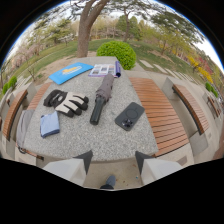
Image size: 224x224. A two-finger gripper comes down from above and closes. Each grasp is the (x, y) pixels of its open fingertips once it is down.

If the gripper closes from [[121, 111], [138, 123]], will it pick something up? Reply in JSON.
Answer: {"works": true}

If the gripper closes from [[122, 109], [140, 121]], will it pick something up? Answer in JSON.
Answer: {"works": true}

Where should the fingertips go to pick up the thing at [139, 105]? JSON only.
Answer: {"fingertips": [[122, 109], [140, 120]]}

